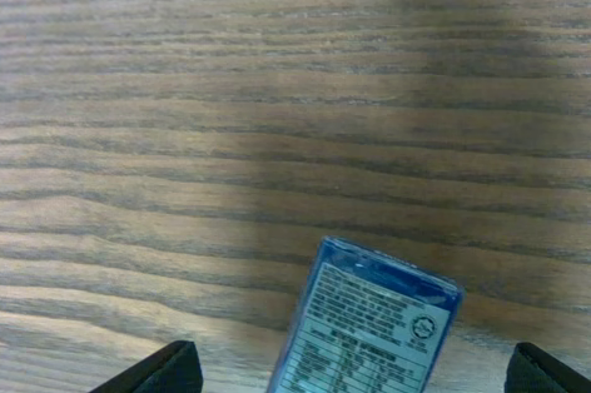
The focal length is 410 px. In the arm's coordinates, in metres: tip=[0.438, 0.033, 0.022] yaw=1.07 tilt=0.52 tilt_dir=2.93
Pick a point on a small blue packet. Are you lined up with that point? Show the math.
Small blue packet: pixel (378, 306)
Going straight down, the gripper lands at: (350, 356)
Gap right in the picture ≈ 0.007 m
Gap up in the picture ≈ 0.013 m
Picture right, in the arm's axes = (cos(yaw), sin(yaw)) = (cos(1.07), sin(1.07)) = (0.480, 0.877)
Picture up, in the arm's axes = (-sin(yaw), cos(yaw)) = (-0.877, 0.480)
Move = gap right × picture right + gap up × picture up = 0.007 × (0.480, 0.877) + 0.013 × (-0.877, 0.480) = (-0.008, 0.012) m
Goal = tip + move = (0.438, 0.033) + (-0.008, 0.012) = (0.430, 0.045) m
Length of the move = √((-0.008)² + 0.012²) = 0.014 m
Lined up (within 0.02 m)? 0.014 < 0.02, so yes
